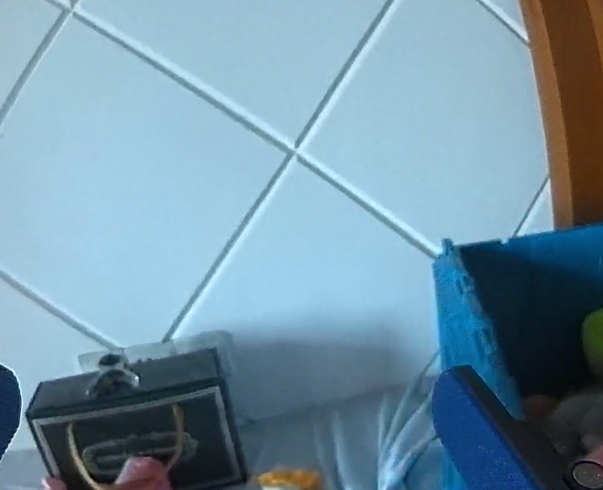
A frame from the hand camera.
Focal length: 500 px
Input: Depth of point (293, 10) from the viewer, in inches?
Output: ~27.8 inches.
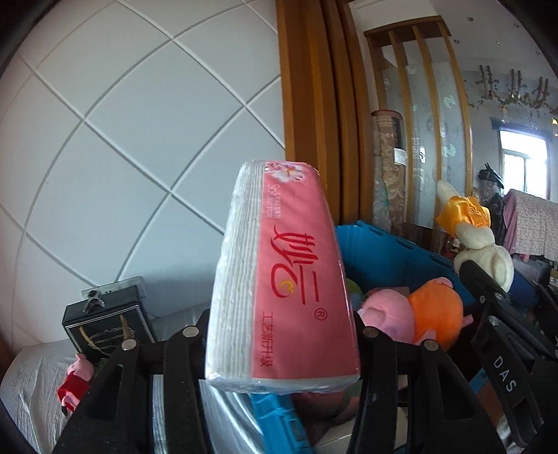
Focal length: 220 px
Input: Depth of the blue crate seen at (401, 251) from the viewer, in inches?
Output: ~18.0 inches.
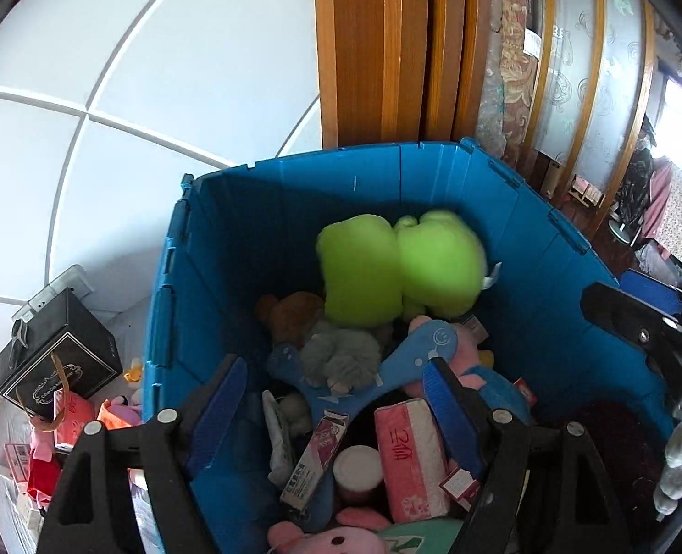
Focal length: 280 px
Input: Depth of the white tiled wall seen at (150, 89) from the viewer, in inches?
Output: ~12.2 inches.
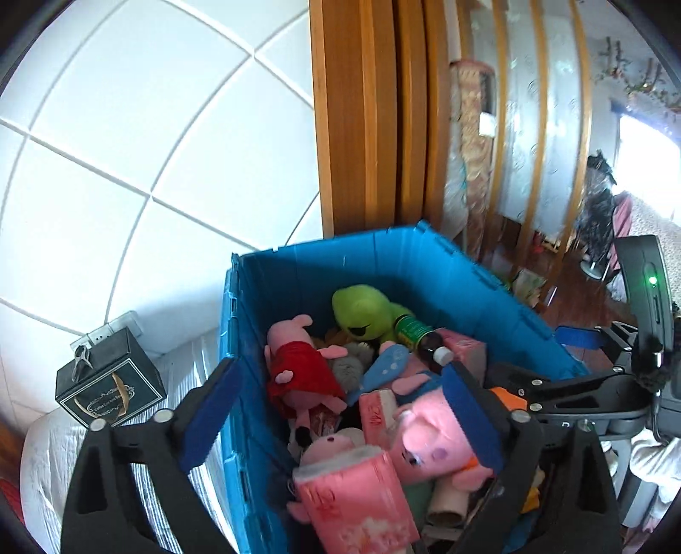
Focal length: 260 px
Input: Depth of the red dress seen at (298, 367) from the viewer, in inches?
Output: ~13.6 inches.
